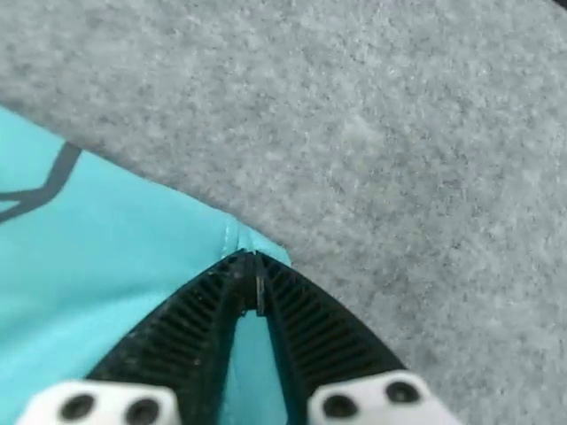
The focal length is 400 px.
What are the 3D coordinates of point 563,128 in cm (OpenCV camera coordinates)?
(12.3, -3.4, 17.4)

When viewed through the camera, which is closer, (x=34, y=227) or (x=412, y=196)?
(x=34, y=227)

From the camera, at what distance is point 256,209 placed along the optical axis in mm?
135

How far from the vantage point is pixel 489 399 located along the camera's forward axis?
6.27 inches

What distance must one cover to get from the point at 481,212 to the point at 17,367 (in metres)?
0.165

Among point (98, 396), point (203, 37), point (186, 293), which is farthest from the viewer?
point (203, 37)

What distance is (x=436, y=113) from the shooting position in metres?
0.156

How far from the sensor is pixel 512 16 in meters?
0.168

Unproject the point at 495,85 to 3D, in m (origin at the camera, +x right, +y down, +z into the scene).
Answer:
(0.088, -0.049, 0.164)

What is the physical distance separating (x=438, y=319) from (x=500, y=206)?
5.3cm

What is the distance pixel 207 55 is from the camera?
13.3 centimetres

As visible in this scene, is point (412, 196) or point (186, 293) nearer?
point (186, 293)

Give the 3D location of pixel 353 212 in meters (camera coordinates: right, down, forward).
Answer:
(0.027, 0.002, 0.146)

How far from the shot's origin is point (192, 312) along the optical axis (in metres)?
0.100

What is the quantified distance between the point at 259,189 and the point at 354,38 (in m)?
0.067

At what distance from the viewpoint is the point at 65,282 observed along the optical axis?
11.3cm

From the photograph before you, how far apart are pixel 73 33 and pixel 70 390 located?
10.1 cm

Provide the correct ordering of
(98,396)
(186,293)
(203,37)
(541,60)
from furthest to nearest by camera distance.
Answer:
(541,60) > (203,37) > (186,293) > (98,396)

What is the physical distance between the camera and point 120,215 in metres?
0.119

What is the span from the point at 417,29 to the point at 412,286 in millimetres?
98

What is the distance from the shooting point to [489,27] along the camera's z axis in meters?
0.165

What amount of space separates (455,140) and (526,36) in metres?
0.059

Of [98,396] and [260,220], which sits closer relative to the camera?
[98,396]
